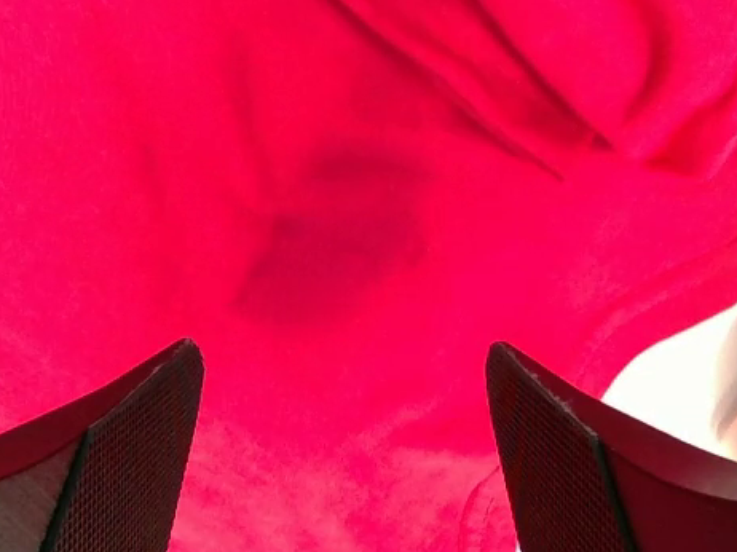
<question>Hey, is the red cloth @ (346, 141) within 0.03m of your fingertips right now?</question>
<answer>No.</answer>
